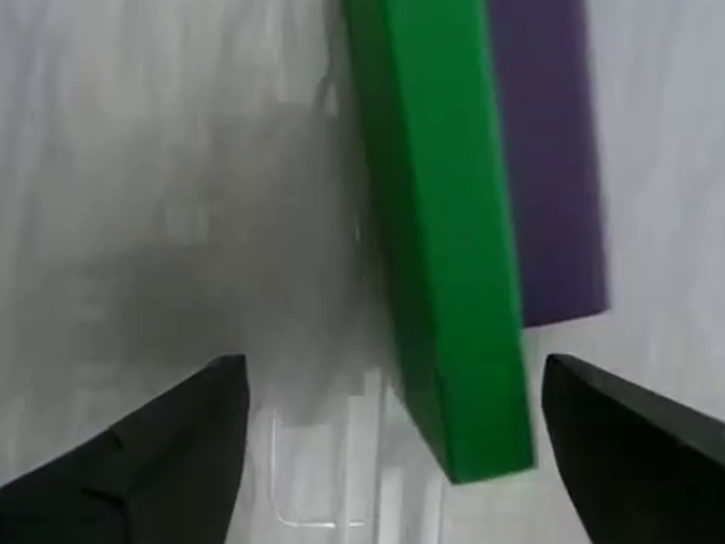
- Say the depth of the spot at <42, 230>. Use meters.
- ~0.108 m
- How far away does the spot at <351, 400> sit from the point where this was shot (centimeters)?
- ~12.2 cm
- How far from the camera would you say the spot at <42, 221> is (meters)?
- ~0.108 m
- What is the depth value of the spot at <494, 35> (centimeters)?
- ~10.2 cm
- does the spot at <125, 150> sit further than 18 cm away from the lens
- no
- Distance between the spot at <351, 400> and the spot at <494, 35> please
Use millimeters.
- ~74 mm
